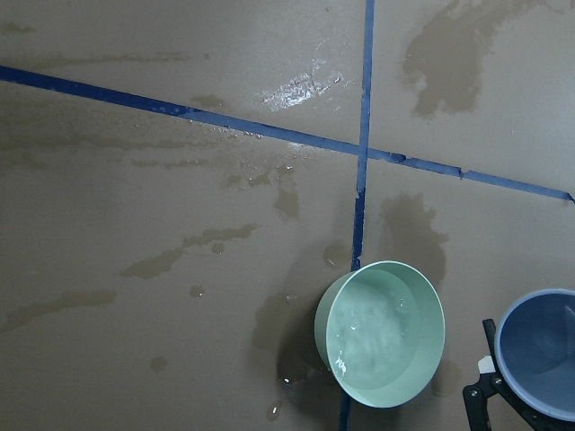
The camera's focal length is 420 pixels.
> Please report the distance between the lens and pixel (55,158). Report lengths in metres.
Approx. 0.298 m.
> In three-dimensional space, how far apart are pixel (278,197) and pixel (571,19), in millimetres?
Approx. 491 mm.
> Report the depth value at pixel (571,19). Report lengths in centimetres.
Approx. 54.8 cm.
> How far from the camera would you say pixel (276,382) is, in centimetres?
Approx. 35.0 cm.
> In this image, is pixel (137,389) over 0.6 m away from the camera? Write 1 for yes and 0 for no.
0
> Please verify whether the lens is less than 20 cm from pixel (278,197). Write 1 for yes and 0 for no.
0
